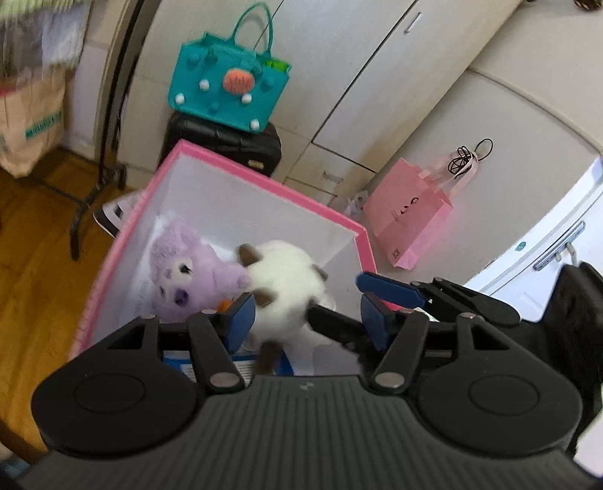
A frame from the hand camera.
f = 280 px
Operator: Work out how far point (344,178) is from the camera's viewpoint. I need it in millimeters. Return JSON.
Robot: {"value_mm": 1190}
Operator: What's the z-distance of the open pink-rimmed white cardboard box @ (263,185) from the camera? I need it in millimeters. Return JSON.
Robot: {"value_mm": 252}
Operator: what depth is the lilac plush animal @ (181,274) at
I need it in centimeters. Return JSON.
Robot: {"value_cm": 20.3}
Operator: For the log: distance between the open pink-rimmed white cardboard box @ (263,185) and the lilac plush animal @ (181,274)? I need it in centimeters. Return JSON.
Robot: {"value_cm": 10.8}
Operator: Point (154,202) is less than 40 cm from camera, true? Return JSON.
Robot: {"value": true}
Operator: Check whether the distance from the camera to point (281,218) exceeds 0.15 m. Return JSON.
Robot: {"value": true}
